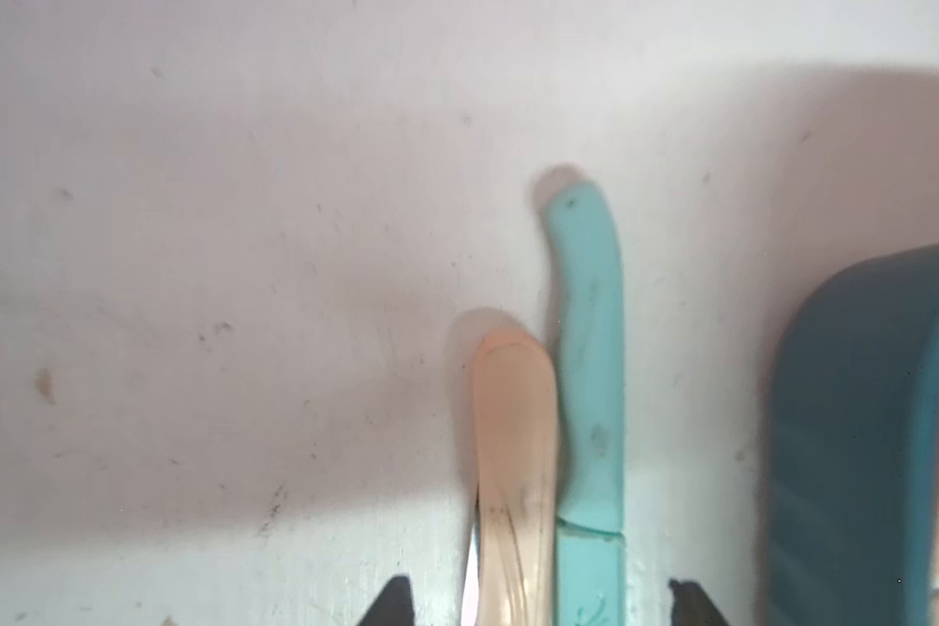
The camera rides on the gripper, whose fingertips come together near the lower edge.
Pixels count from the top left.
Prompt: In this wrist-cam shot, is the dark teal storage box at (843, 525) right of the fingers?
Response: Yes.

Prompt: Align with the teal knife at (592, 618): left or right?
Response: Right.

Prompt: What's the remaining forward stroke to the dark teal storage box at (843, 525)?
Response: 2.4 cm.

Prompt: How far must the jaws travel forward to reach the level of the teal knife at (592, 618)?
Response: 3.2 cm.

